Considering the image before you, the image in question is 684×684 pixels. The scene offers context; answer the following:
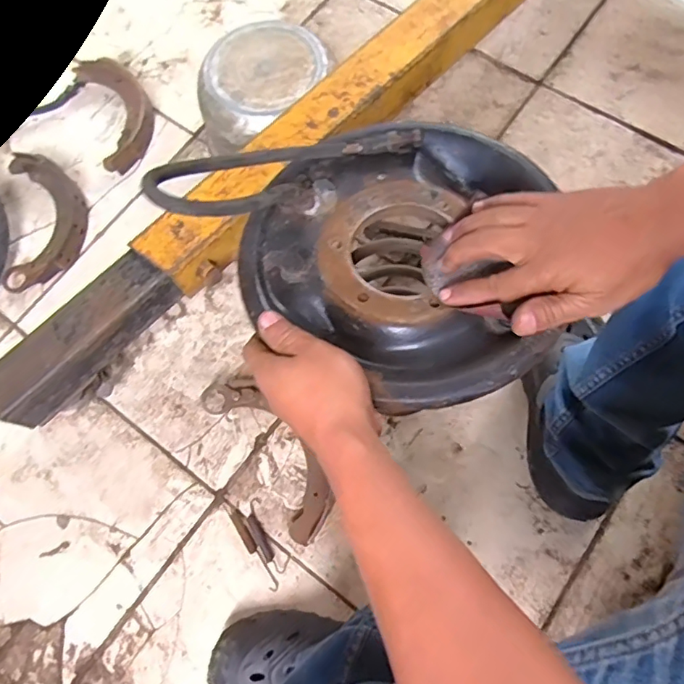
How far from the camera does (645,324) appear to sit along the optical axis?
0.461 metres

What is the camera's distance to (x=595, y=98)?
833 mm

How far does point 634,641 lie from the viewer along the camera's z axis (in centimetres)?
30.0

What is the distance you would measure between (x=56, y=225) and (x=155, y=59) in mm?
343

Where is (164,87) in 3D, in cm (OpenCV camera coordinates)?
(-29.3, -42.0, 86.2)

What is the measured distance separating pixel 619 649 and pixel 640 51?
0.909 meters

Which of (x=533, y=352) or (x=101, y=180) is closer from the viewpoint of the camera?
(x=533, y=352)

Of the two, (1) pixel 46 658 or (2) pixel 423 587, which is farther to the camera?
(1) pixel 46 658

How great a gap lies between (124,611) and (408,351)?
511 millimetres

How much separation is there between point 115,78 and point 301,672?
2.878 feet

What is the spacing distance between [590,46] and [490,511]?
77.7 centimetres

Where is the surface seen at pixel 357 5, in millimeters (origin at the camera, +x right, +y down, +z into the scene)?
(27, -586, 910)

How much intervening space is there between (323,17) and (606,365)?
767 mm

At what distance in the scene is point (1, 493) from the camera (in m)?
0.688

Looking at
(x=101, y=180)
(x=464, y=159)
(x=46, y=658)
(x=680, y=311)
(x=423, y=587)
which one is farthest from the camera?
(x=101, y=180)

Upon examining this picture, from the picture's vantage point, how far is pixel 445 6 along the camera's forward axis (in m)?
0.684

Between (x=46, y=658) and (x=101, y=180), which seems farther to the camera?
(x=101, y=180)

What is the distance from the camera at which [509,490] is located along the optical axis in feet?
2.158

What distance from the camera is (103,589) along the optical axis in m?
0.649

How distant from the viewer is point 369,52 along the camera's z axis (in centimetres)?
67.3

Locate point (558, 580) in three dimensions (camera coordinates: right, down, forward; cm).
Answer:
(25.7, 28.4, 62.1)

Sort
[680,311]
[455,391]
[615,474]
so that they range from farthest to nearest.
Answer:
[615,474] → [680,311] → [455,391]

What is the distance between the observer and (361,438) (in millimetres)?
320
